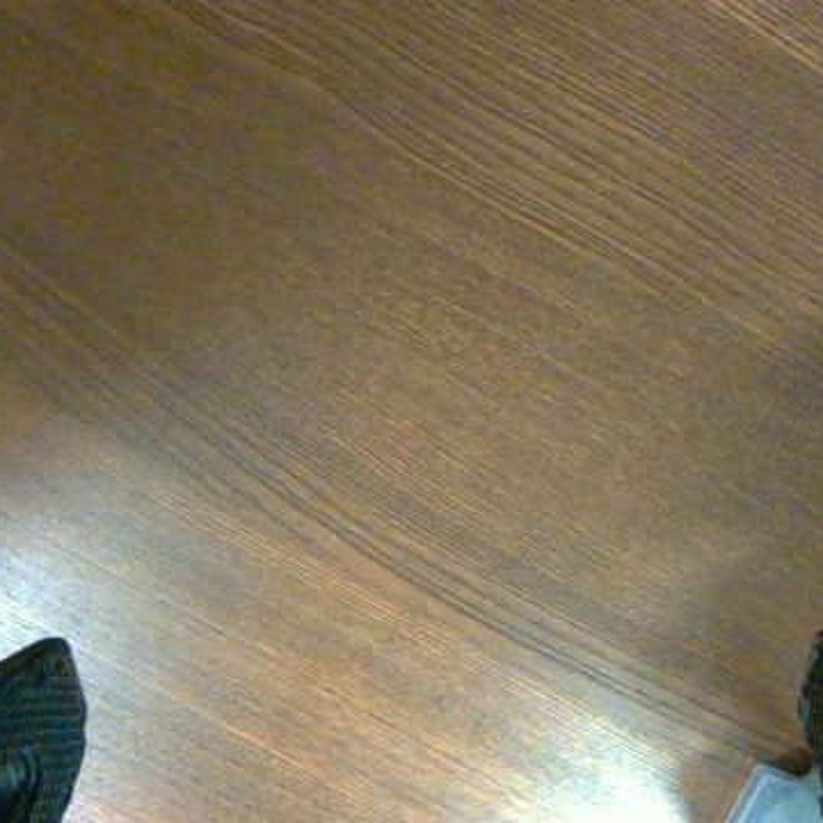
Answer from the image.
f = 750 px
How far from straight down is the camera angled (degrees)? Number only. 10
